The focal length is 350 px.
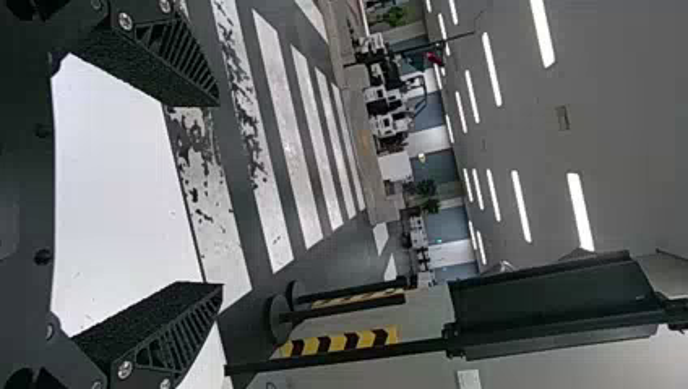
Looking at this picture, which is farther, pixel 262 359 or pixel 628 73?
pixel 628 73

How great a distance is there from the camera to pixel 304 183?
11.570ft

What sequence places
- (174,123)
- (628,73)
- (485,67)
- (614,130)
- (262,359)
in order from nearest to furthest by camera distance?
1. (174,123)
2. (262,359)
3. (628,73)
4. (614,130)
5. (485,67)

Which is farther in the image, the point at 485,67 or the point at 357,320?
the point at 485,67

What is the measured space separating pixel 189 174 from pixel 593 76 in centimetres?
320.3

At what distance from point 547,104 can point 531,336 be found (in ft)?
11.39

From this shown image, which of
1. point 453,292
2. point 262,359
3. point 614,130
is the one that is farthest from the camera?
point 614,130

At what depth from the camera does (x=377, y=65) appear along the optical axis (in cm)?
895.8

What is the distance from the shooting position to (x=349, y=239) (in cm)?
490.4

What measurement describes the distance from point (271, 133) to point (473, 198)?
1014.7 centimetres

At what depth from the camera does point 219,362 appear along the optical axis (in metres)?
0.62

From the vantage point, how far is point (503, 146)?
640.8cm

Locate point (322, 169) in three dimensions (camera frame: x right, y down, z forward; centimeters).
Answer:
(-33.3, -28.6, 427.9)

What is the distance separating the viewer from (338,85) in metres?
6.43

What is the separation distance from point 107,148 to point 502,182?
746.5 centimetres

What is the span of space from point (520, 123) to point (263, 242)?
14.274ft

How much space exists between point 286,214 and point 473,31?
553.0 cm

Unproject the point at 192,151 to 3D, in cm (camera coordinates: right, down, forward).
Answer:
(-85.5, -22.6, 191.1)

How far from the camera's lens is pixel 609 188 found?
3034mm

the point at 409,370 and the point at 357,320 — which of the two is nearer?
the point at 409,370

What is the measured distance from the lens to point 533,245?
582.7cm

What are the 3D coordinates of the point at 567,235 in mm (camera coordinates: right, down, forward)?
(2644, 523, 4257)

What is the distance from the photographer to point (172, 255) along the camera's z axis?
57.0 cm
